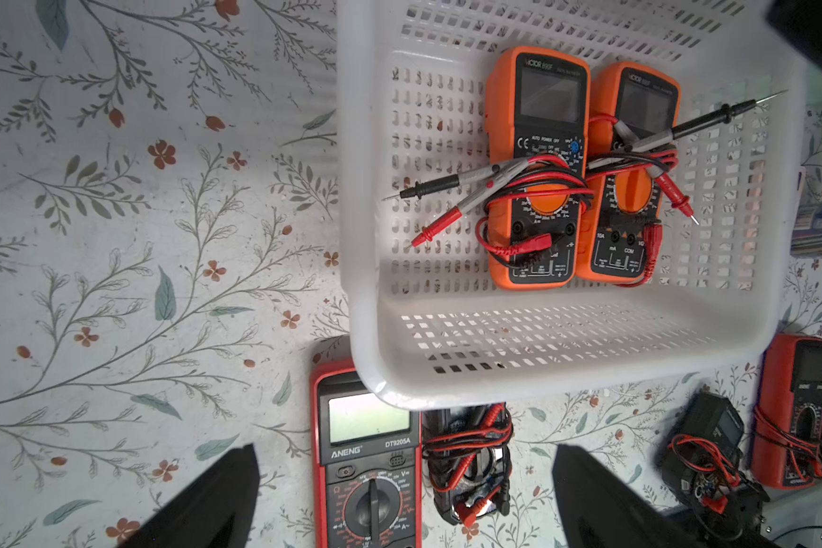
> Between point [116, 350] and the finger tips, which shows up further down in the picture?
The finger tips.
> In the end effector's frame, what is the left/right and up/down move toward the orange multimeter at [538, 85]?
Right 0.105 metres, up 0.104 metres.
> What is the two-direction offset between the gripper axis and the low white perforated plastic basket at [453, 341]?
Right 0.037 metres, down 0.048 metres.
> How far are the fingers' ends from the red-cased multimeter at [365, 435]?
Approx. 0.162 metres.
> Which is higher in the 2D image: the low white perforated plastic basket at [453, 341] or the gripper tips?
The low white perforated plastic basket at [453, 341].
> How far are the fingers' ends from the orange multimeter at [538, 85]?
Approx. 0.262 metres.
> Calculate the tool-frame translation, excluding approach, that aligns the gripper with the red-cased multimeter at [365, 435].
Left 0.027 metres, down 0.120 metres.
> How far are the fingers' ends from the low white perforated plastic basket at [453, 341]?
Approx. 0.136 metres.
